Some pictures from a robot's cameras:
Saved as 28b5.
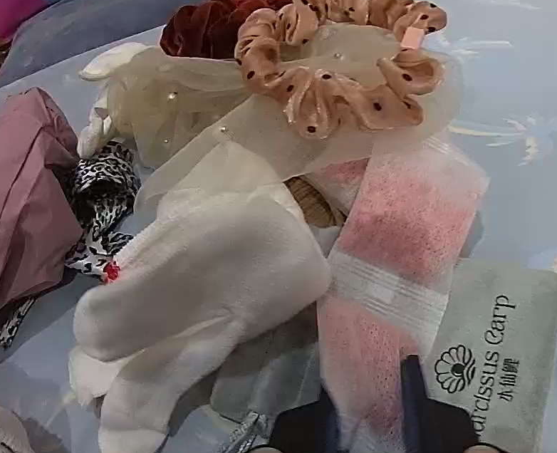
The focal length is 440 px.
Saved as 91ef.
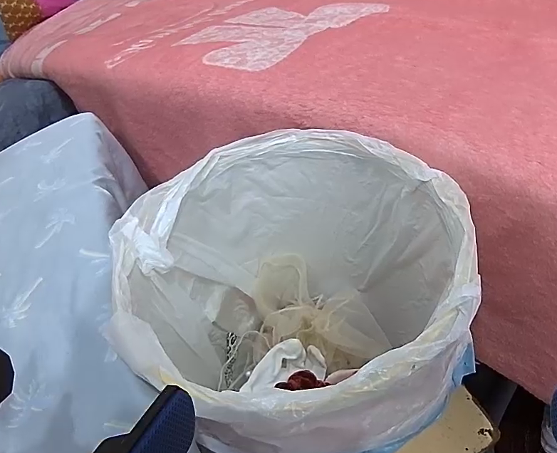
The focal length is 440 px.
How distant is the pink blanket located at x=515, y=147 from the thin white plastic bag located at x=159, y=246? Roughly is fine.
27 centimeters
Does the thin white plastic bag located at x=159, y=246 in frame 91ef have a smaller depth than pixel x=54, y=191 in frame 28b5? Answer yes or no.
no
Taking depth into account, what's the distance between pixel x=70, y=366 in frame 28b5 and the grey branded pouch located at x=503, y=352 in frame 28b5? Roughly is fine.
15 centimeters
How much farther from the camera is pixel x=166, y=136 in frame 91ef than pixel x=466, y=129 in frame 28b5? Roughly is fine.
38 centimeters
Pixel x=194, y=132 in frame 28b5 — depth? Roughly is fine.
18 centimeters
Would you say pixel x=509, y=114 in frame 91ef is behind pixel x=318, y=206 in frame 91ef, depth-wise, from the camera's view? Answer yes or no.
no
